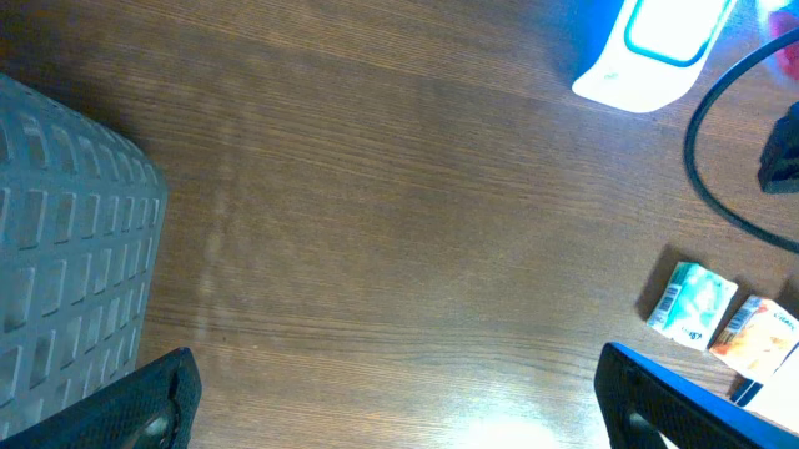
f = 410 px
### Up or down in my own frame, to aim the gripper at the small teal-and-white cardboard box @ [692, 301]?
down

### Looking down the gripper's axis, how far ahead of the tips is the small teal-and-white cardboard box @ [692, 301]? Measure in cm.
25.4

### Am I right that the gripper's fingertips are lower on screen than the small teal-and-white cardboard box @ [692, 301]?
yes

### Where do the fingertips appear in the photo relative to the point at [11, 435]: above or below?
above

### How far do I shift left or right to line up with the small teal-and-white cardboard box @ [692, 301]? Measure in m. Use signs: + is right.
+0.287

